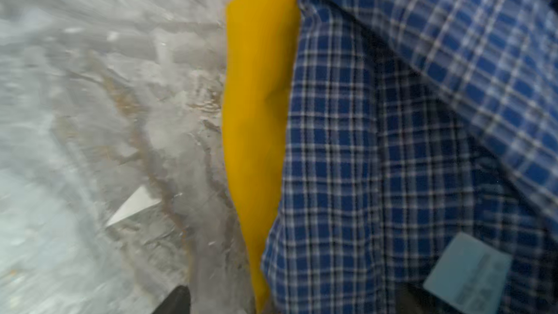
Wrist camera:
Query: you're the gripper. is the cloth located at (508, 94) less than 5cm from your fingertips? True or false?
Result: False.
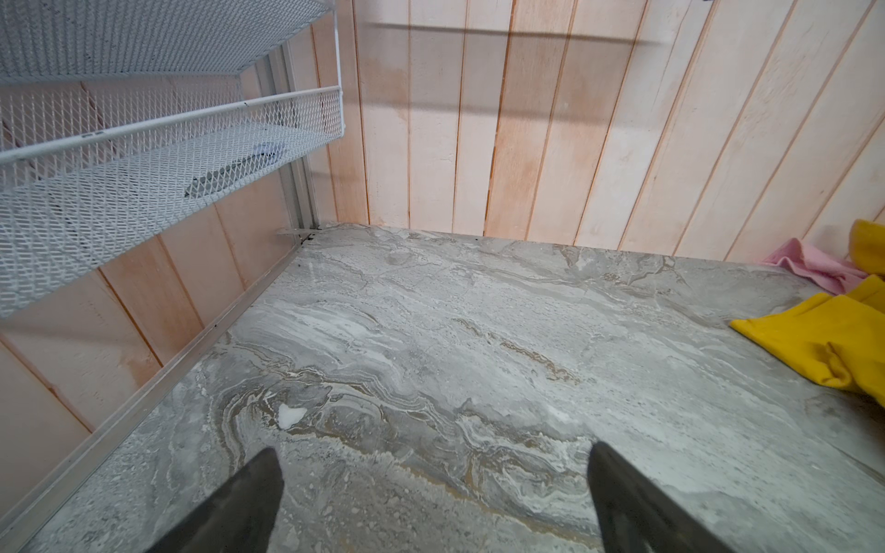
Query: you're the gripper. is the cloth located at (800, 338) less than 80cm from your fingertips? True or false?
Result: True.
